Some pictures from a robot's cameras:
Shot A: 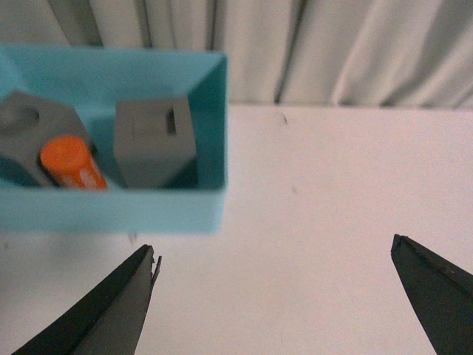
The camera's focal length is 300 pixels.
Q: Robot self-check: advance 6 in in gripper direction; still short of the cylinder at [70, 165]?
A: yes
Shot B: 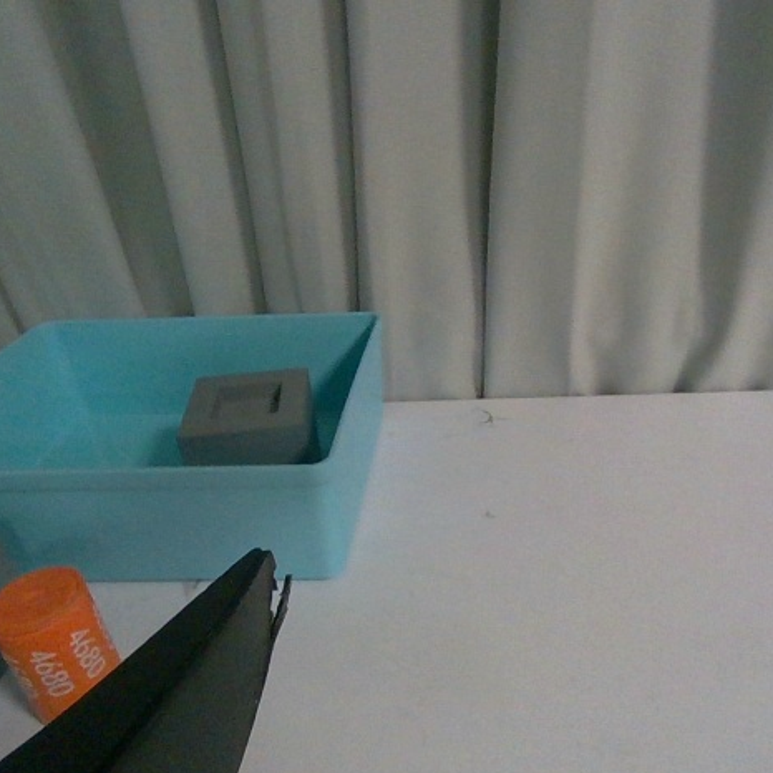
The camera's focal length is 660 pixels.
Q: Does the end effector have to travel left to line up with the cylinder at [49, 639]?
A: yes
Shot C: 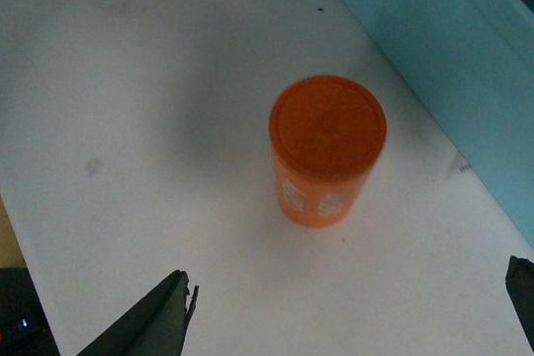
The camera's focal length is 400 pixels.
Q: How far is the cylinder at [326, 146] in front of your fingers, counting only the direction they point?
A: ~2.4 in
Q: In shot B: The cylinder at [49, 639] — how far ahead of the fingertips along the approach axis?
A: ~6.1 in
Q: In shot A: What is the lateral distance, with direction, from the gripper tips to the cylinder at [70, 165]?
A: left by 7.4 in
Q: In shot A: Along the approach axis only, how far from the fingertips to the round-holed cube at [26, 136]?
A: ~9.4 in
